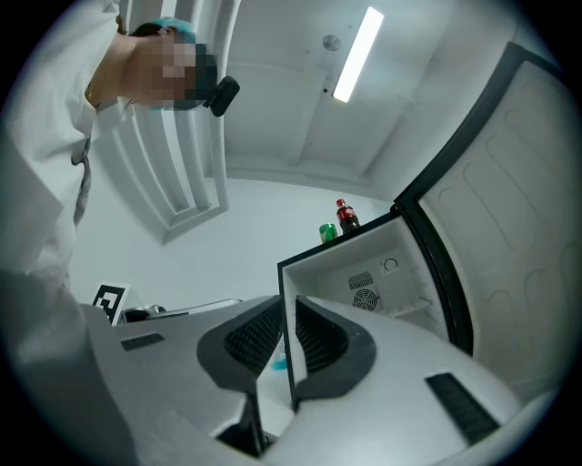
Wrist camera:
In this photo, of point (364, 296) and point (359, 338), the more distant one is point (364, 296).
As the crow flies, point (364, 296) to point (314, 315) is 44.2 cm.
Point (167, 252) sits 88.1 cm from the camera.
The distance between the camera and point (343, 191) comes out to 214.3 cm.
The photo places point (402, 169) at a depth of 189.6 cm.
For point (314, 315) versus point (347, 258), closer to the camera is point (314, 315).
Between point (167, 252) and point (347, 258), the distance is 127.3 cm.
